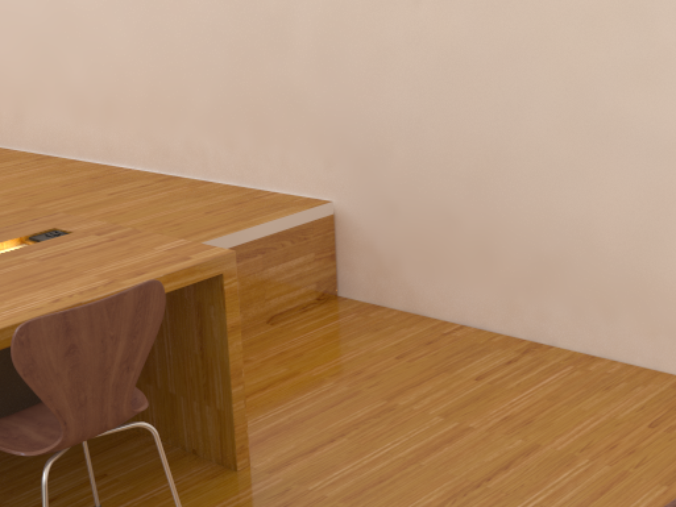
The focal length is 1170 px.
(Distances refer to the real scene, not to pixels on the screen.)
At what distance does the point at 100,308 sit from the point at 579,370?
6.09 ft

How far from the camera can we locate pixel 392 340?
13.2 ft

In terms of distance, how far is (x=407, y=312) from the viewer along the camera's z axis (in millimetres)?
4288

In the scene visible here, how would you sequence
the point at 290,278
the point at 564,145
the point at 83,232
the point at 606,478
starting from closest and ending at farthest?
the point at 606,478 < the point at 83,232 < the point at 564,145 < the point at 290,278

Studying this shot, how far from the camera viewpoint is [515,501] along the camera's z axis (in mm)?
2907

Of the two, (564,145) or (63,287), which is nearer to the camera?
(63,287)

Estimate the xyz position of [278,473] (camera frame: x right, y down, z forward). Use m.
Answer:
(-0.16, 0.58, 3.09)

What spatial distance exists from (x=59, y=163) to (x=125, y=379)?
10.1ft

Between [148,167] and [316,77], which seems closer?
[316,77]

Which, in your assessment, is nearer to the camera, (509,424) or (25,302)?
(25,302)

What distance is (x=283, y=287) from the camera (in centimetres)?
427

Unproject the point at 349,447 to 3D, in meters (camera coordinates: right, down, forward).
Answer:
(0.03, 0.53, 3.23)

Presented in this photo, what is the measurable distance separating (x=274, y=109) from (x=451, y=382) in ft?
4.65

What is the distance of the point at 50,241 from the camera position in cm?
313

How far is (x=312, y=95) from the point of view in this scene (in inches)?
172

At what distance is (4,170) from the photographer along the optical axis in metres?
5.26

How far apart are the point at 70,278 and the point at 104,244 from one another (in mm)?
302

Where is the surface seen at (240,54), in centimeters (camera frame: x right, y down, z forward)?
(-38, -78, 456)

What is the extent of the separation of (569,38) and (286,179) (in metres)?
1.36

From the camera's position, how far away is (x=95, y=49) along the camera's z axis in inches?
203

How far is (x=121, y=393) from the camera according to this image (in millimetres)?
2460

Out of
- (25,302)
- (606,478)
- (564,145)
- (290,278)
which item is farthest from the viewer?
(290,278)

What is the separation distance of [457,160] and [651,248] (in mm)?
732
